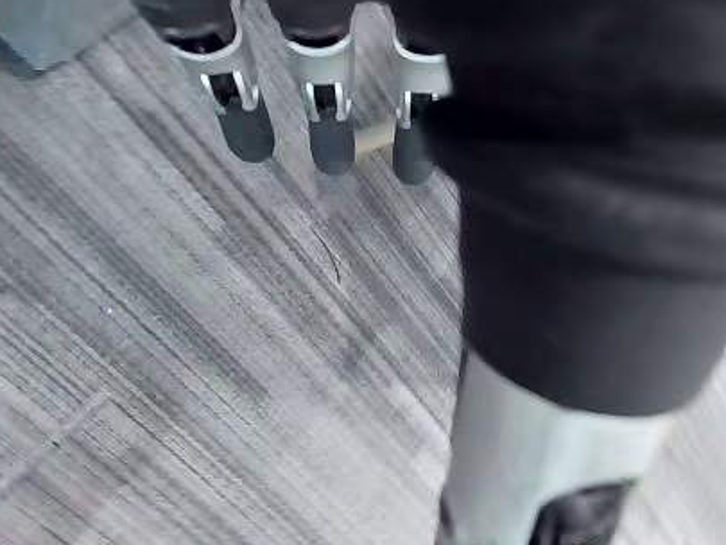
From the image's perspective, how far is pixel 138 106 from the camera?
0.62 m

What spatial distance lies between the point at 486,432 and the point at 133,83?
65.0 cm

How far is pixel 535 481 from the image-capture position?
65mm

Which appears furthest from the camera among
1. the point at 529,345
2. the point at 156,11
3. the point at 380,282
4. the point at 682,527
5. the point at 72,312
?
the point at 682,527

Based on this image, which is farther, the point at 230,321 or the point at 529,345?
the point at 230,321

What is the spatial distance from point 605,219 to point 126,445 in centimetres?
65.7

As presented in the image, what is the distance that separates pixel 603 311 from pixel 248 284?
0.64m

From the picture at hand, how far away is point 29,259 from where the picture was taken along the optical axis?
0.57 metres

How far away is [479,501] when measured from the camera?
71 millimetres

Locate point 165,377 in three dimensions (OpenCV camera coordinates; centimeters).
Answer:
(-22.3, 11.9, 63.0)

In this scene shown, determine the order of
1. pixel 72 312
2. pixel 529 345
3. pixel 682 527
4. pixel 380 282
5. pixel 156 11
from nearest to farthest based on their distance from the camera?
pixel 529 345 < pixel 156 11 < pixel 72 312 < pixel 380 282 < pixel 682 527

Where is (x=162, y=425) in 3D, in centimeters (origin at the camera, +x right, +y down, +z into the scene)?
(-22.6, 17.3, 62.9)

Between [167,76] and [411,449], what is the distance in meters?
0.59

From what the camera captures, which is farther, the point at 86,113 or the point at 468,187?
the point at 86,113

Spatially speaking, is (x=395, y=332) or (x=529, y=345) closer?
(x=529, y=345)

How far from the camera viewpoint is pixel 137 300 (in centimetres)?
61.6

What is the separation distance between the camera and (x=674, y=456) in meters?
0.98

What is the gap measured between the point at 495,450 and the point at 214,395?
63.2cm

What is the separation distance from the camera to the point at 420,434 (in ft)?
2.65

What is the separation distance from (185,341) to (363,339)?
236mm

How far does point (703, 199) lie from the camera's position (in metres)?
0.05

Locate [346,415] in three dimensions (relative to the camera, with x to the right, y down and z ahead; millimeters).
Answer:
(-22, 196, 743)

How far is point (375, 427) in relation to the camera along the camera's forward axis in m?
0.77
